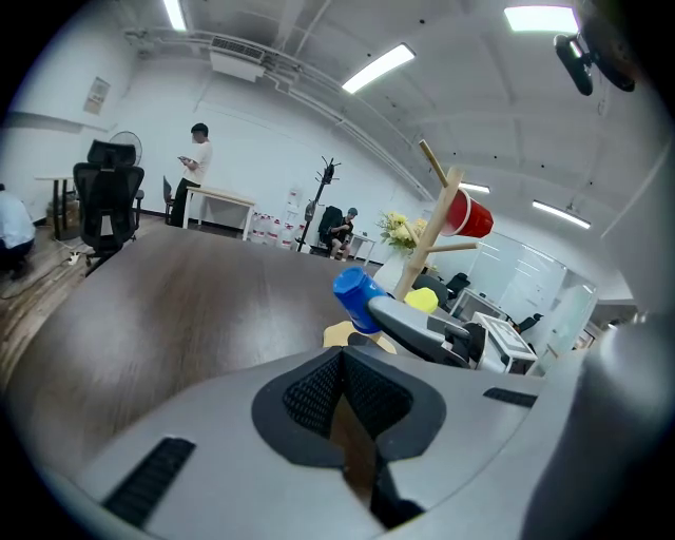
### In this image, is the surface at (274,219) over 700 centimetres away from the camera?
Nope.

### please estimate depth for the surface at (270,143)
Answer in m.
2.362 metres.

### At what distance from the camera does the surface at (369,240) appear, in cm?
396.9 centimetres.

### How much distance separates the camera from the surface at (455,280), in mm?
3548 millimetres.

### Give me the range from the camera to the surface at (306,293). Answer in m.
0.395 metres.

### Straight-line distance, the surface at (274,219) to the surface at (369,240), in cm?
231.2 centimetres.

